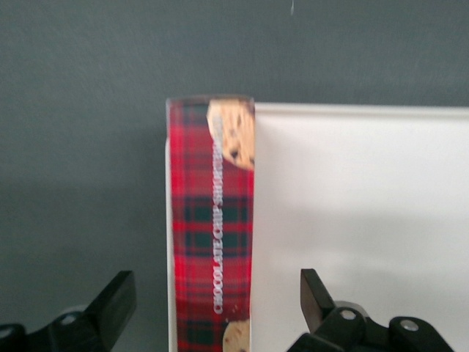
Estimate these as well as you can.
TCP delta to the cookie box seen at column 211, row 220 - left 0.0 centimetres, then up 3.6 centimetres, then back 1.7 centimetres
